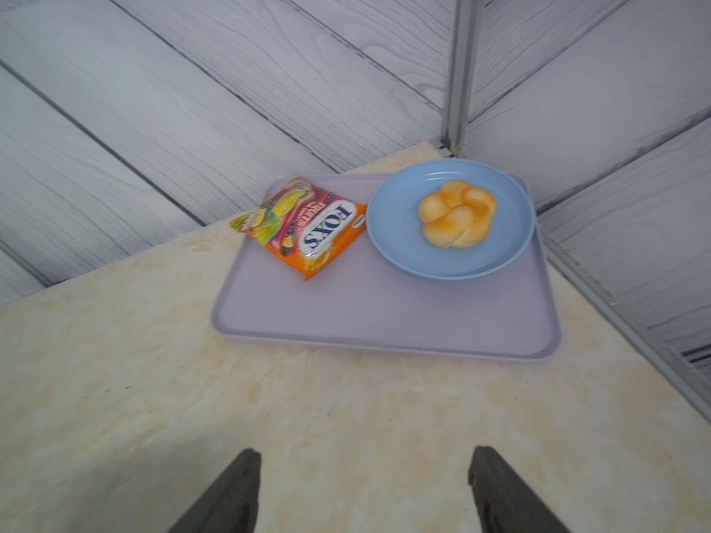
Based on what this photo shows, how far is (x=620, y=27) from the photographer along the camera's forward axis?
0.969ft

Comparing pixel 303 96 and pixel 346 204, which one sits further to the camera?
pixel 303 96

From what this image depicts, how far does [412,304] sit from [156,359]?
29.1cm

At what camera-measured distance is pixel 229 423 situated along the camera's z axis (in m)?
0.283

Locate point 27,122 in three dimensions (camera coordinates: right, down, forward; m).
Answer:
(-0.357, -0.146, 0.348)

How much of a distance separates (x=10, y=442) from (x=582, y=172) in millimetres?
686

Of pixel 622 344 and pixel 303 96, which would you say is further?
pixel 303 96

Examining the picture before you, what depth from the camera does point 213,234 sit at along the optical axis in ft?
1.466

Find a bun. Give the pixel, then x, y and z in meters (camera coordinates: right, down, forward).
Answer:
(456, 214), at (0.113, -0.053, 0.333)

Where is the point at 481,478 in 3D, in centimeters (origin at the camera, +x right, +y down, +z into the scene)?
(3.6, 5.6, 8.1)

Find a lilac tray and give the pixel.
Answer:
[381,314]

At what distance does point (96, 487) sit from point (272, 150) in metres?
0.402

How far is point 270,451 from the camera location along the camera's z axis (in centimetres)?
26.2

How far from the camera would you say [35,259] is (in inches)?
16.50

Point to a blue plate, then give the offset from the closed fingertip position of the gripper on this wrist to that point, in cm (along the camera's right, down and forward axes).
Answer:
[396,240], offset (4.6, -8.3, 26.8)

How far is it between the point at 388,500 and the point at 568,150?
412 mm

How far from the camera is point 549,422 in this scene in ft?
0.790

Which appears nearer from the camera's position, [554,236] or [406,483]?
[406,483]

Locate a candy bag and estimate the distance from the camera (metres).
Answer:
(312, 227), 0.366 metres

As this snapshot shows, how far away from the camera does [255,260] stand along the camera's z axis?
0.398m

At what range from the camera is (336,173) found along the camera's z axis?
45.7 cm
